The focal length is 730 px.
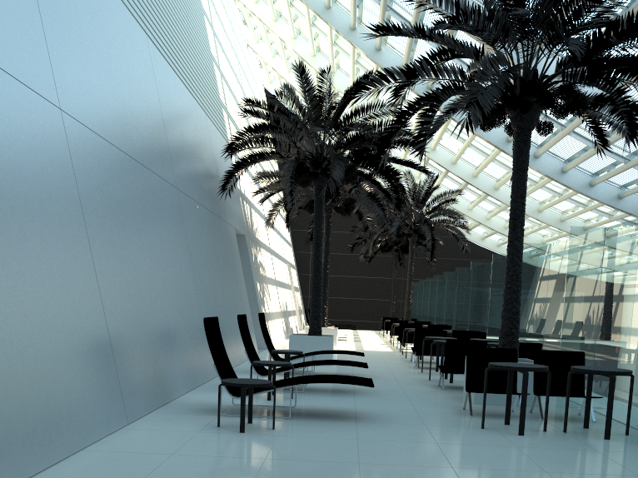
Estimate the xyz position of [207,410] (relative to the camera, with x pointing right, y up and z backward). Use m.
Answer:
(-1.39, -2.10, -8.83)

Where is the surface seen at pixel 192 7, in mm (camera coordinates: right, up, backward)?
(-3090, 5534, -19610)

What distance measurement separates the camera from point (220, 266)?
1565 cm

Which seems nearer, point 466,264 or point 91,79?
point 91,79

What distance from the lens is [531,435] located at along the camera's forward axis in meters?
7.87

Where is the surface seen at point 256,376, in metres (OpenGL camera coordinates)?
(-1.14, -2.48, -13.07)

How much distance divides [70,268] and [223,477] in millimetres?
2752

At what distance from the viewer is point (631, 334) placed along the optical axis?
9.17 metres

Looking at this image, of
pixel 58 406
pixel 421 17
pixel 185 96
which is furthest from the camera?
pixel 421 17

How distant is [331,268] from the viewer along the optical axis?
41.7 m

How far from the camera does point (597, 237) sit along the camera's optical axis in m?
10.6

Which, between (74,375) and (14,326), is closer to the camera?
(14,326)

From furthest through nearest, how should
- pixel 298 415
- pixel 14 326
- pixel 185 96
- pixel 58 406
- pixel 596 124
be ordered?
pixel 185 96 > pixel 596 124 > pixel 298 415 > pixel 58 406 > pixel 14 326

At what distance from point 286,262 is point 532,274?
22.2 meters

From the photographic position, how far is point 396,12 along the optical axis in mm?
20476

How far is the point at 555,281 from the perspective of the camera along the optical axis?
12933 mm

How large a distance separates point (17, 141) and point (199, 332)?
6.07 meters

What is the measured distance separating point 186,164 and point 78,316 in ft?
25.1

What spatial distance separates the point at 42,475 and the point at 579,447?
5.21m

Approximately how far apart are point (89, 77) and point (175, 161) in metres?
4.09

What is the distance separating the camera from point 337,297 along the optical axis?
4151 centimetres

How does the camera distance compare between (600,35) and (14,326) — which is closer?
(14,326)

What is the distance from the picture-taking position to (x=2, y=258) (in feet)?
18.7
